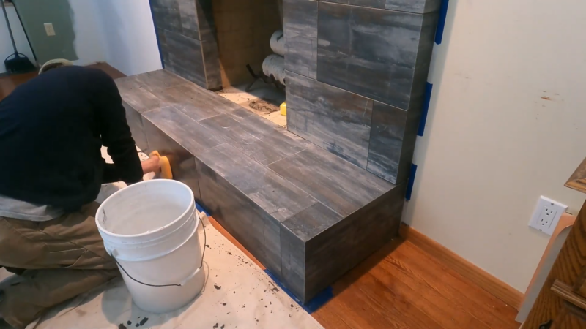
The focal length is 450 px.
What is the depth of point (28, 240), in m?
1.360
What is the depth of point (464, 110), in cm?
139.4
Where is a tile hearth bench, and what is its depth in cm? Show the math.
Position in the image: (264, 182)
Edges: (116, 81), (371, 252)
Size in pixels = sqrt((371 - 116)^2 + (252 - 81)^2) = 307 px
Actual size: about 113.0 cm
Depth = focal length * actual size / size in pixels = 450 * 113.0 / 307 = 165.6 cm
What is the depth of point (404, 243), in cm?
172.9
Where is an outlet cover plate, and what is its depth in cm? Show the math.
Position in the image: (546, 215)
Edges: (538, 229), (556, 201)
Size in pixels = sqrt((556 - 538)^2 + (229 - 201)^2) = 33 px
Actual size: about 9.7 cm
Depth = focal length * actual size / size in pixels = 450 * 9.7 / 33 = 132.3 cm
